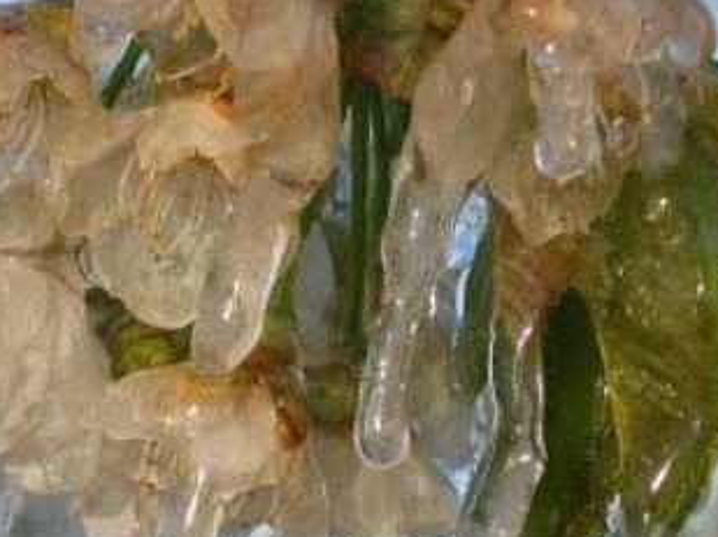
- approx. length of the green stem located at <359, 222>: 1.1 inches
